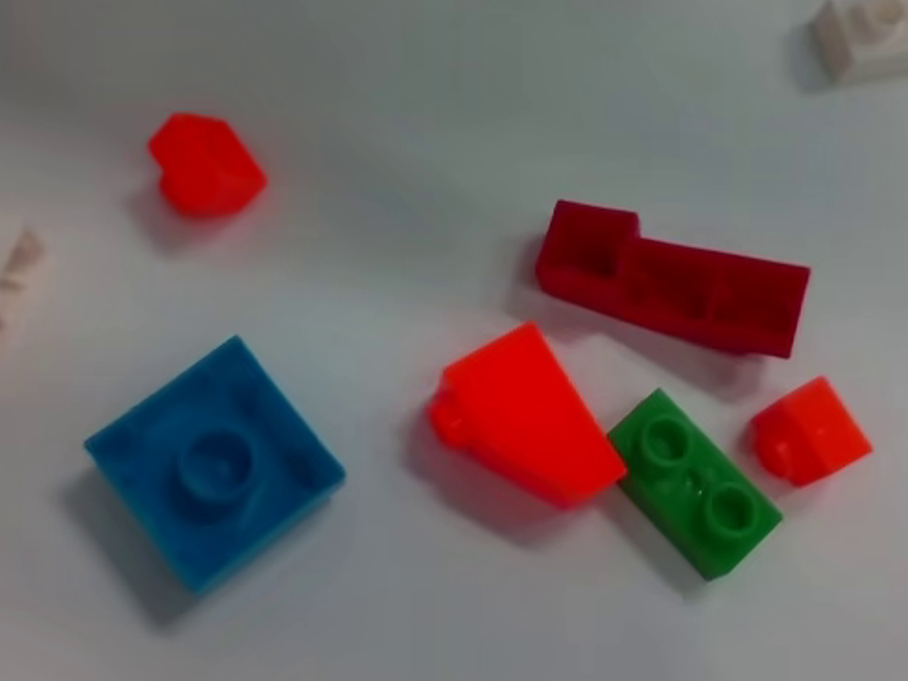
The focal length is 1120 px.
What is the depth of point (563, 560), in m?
0.203
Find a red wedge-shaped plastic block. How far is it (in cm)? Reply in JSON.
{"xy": [506, 405], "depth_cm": 19.6}
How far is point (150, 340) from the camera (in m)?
0.210
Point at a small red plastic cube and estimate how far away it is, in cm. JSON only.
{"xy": [211, 174], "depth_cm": 20.4}
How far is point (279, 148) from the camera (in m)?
0.224
